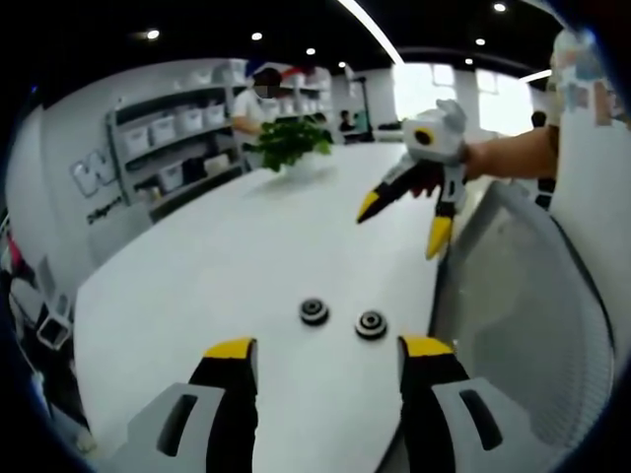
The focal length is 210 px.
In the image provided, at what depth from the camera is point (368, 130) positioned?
194.8 cm

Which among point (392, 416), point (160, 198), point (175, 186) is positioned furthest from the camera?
point (175, 186)

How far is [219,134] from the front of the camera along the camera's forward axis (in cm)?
237.6

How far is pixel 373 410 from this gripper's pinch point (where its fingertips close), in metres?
0.149

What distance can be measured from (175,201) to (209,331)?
2.479 meters

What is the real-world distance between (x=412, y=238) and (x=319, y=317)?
0.275m

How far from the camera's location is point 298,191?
2.638 ft

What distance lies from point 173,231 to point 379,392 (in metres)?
0.878

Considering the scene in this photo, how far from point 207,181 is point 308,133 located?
2.166 metres

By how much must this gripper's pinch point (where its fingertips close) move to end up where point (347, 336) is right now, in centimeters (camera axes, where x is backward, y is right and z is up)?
(-14.9, 3.0, -7.0)

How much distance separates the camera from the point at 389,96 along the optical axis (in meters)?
3.833

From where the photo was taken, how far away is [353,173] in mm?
917

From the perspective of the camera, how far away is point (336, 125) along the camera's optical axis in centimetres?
413.4

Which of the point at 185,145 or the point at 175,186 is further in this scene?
the point at 185,145

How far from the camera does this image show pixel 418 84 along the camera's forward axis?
3.435 meters

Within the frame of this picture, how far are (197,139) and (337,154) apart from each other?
1.997 metres

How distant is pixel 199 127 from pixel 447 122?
2.433 meters

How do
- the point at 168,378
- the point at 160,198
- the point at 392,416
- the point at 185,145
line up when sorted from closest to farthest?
the point at 392,416, the point at 168,378, the point at 160,198, the point at 185,145

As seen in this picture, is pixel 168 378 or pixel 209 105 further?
pixel 209 105

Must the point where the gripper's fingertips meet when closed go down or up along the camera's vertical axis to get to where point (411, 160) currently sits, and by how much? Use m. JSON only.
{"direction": "up", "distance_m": 0.174}

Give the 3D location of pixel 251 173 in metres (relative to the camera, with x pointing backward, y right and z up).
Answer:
(-1.284, -0.469, 0.453)

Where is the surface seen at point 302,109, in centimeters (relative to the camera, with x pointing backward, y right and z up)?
(-314.9, -36.2, 232.6)

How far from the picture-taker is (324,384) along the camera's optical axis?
0.686 ft

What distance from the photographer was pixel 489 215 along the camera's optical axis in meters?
0.253

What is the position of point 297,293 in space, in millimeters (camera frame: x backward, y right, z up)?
(-349, -43, -87)

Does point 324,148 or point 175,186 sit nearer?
point 324,148

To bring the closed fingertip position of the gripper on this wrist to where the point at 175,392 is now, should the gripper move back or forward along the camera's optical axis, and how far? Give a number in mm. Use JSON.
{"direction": "back", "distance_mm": 67}
